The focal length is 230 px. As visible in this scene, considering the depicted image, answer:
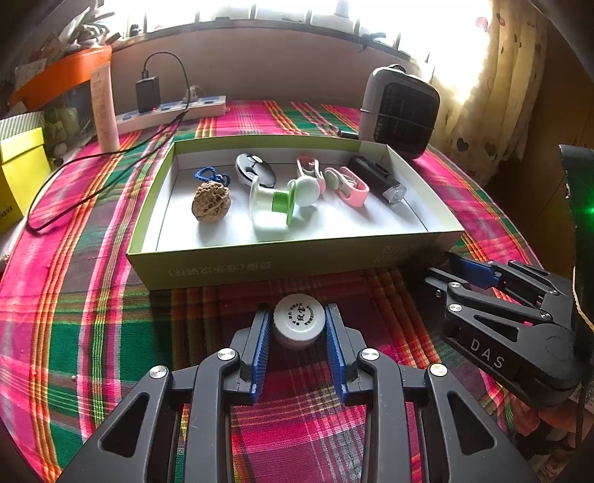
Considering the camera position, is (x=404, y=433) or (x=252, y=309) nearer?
(x=404, y=433)

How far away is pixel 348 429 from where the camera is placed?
9.1cm

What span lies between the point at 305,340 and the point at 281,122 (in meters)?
0.350

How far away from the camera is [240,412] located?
91mm

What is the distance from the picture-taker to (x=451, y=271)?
15.7 centimetres

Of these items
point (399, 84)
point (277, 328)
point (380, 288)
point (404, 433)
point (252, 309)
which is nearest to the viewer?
point (404, 433)

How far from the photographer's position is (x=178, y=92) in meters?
0.410

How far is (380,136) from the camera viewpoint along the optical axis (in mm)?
276

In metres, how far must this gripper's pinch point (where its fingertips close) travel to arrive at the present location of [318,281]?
0.028

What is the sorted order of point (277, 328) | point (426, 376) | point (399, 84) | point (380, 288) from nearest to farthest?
1. point (426, 376)
2. point (277, 328)
3. point (380, 288)
4. point (399, 84)

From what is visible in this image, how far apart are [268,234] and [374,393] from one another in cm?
13.0

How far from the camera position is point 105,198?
0.571 ft

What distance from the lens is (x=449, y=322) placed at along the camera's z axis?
84 millimetres

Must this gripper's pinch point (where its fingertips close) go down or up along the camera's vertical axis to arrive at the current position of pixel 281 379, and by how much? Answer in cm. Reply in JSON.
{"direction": "down", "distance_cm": 3.1}

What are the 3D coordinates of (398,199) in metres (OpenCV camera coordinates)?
(0.104, -0.054, 0.215)

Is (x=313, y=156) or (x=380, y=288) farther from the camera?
(x=313, y=156)

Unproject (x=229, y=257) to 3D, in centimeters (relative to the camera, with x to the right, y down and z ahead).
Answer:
(-3.5, 0.3, 11.6)

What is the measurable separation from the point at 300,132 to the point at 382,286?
0.886 ft

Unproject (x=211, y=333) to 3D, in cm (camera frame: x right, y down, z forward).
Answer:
(-4.8, 4.5, 11.6)

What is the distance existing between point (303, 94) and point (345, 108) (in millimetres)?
121

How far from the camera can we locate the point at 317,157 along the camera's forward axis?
0.778 feet

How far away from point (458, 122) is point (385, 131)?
0.568 m

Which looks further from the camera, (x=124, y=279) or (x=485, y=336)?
(x=124, y=279)

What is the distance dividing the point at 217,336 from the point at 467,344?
0.127 metres

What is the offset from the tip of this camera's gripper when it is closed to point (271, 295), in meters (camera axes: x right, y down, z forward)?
(-0.015, -0.009, 0.007)

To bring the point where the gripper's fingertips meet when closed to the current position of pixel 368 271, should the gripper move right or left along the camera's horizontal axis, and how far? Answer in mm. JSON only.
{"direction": "right", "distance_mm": 51}

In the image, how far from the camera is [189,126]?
0.301 metres
